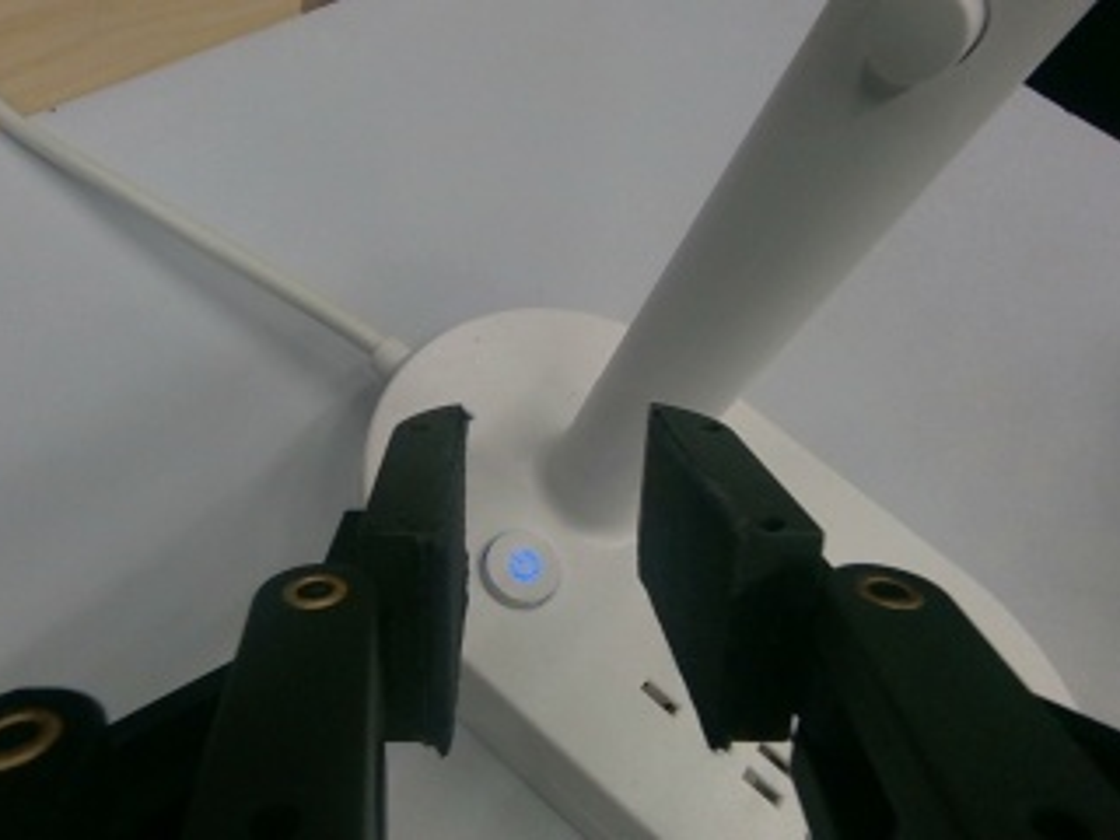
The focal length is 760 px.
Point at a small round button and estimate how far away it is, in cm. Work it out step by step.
Pixel: (519, 568)
Edge pixels: (519, 533), (519, 607)
Apparent size = 607 − 533 = 74 px
True size ≈ 1.5 cm
Depth = focal length × true size / apparent size = 760 × 1.5 / 74 = 15.4 cm
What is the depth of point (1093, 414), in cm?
27.0
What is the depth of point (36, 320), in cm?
19.3
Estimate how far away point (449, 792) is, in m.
0.156
